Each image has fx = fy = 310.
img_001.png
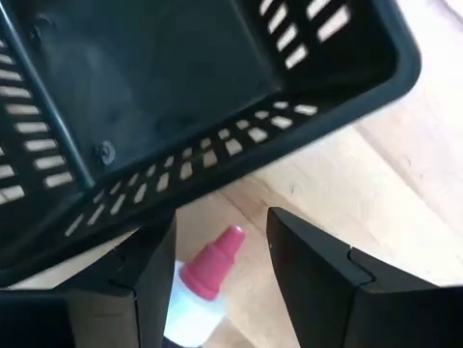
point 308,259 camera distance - 8 centimetres
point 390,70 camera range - 7 centimetres
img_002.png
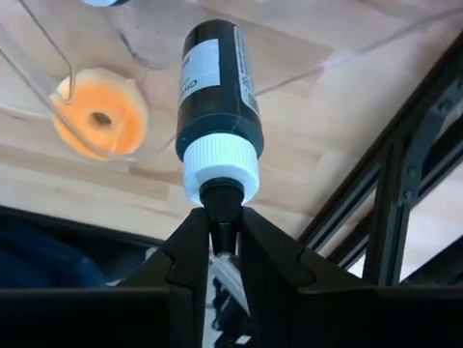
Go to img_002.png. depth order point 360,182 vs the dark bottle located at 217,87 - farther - point 360,182
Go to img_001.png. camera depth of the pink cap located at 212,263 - 12 centimetres
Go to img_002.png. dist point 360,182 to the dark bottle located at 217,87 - 25 centimetres
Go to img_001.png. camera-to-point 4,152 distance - 9 centimetres
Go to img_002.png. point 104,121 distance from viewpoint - 26 centimetres
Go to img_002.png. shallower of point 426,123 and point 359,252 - point 426,123
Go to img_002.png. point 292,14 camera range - 24 centimetres
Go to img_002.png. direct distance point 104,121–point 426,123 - 26 centimetres
